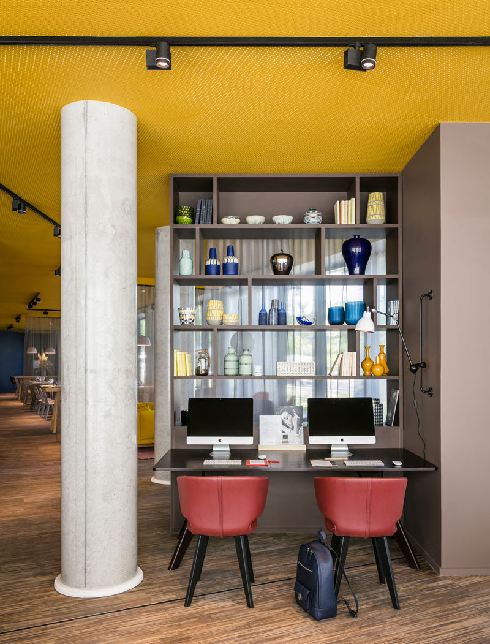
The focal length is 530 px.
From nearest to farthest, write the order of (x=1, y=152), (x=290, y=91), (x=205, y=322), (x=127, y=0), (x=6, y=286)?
(x=127, y=0) → (x=290, y=91) → (x=1, y=152) → (x=205, y=322) → (x=6, y=286)

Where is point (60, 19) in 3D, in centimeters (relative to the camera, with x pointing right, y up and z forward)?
(-94, 154, 271)

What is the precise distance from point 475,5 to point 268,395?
11.7 feet

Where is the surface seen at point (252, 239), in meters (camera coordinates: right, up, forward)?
(0.08, 0.81, 5.29)

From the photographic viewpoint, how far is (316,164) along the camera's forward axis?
15.6ft

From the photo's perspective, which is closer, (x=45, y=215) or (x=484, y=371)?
(x=484, y=371)

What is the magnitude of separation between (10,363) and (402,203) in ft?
78.8

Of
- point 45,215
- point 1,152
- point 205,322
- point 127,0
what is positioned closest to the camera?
point 127,0

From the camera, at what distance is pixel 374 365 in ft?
16.0

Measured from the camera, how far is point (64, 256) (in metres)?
3.62

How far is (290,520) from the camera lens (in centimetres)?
487

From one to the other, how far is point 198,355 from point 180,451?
0.87 m

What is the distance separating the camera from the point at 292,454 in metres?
4.51

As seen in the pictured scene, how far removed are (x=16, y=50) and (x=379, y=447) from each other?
13.4 ft

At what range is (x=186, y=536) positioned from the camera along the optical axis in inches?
157

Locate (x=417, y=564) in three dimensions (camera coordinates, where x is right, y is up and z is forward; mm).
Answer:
(1288, -1808, 3982)

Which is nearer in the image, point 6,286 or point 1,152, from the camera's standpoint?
point 1,152

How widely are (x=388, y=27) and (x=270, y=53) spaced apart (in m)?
0.65

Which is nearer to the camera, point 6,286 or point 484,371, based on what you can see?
point 484,371

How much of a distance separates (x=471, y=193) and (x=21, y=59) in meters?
3.13

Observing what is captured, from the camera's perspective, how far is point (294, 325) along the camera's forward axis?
5160mm

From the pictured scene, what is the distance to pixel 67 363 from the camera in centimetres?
357

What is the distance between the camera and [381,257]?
529 cm
